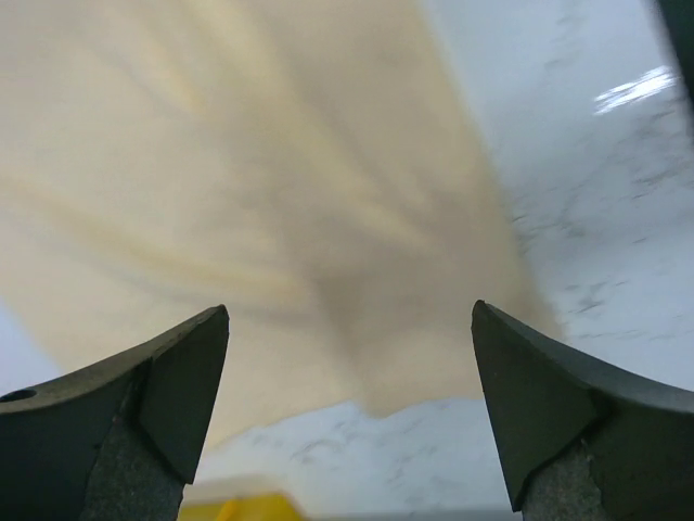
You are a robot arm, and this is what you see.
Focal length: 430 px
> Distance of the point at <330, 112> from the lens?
19.8 centimetres from the camera.
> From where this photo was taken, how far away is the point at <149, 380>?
Roughly 9.2 centimetres from the viewpoint.
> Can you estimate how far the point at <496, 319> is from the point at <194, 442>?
I'd say 9.3 centimetres.
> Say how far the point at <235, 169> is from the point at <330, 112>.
~6.4 centimetres
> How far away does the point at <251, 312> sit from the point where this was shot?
It's 27.2 centimetres away.
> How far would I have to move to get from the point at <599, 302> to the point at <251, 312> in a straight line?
19.5 centimetres
